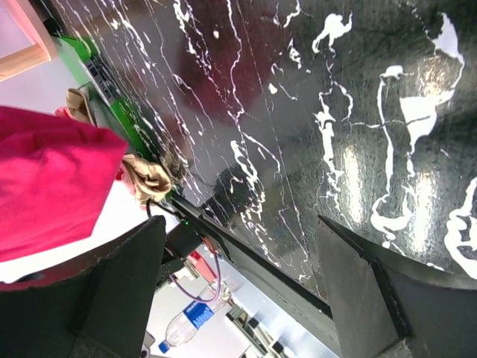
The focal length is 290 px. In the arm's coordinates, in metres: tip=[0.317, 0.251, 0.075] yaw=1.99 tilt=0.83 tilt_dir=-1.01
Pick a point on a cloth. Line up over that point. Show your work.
Cloth: pixel (60, 162)
Where the gripper would land: (318, 153)
Gap right in the image: about -0.215 m
Gap up in the image: about -0.101 m
Image right, in the arm's axes = (cos(yaw), sin(yaw)) = (cos(1.99), sin(1.99)) = (-0.407, 0.913)
Image up, in the arm's axes = (-sin(yaw), cos(yaw)) = (-0.913, -0.407)
Move = gap right * image right + gap up * image up = -0.215 * (-0.407, 0.913) + (-0.101) * (-0.913, -0.407) = (0.180, -0.155) m
Goal = tip + move = (0.317, 0.251) + (0.180, -0.155) = (0.497, 0.096) m
Length of the move = sqrt(0.180^2 + (-0.155)^2) = 0.238 m
Already lined up (within 0.02 m)? 0.238 >= 0.02, so no
